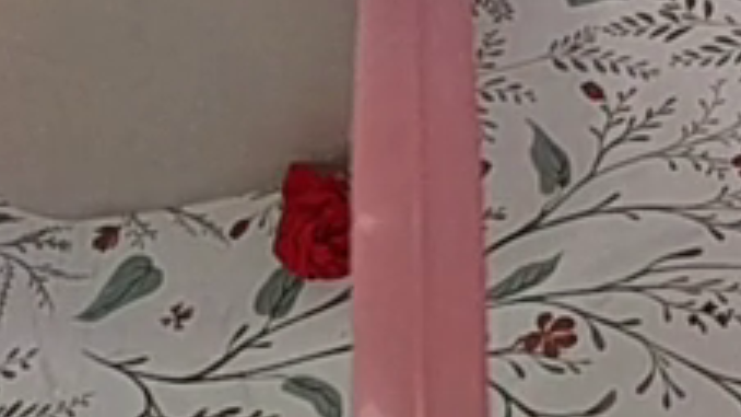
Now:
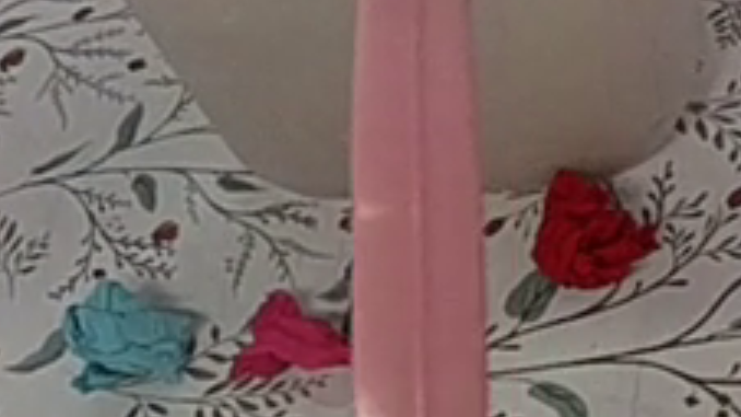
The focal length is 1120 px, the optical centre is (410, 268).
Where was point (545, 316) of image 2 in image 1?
[294, 311]
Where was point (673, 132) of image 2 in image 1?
hidden
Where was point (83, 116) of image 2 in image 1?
out of view
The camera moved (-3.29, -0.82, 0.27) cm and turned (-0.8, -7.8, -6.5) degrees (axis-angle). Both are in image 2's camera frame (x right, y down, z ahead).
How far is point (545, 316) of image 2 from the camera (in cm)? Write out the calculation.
Match in image 1: (294, 311)
Lens distortion: small
Corrected for the turn = (294, 311) rotated by (0.8, 7.8, 6.5) degrees = (443, 290)
Parallax in x = 443 - 545 = -102 px
Pixels from centre = 443 - 410 = 33 px
Depth = (focal length * move right - pixels from centre * move ahead) / parallax = (1120 * (-3.29) - 33 * 0.27) / (-102) = (-3684.8 - 8.91) / (-102) = -3693.71 / (-102) = 36.2 cm
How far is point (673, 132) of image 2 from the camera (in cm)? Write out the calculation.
Match in image 1: hidden, so can't triangulate
Depth ≈ 38.5 cm
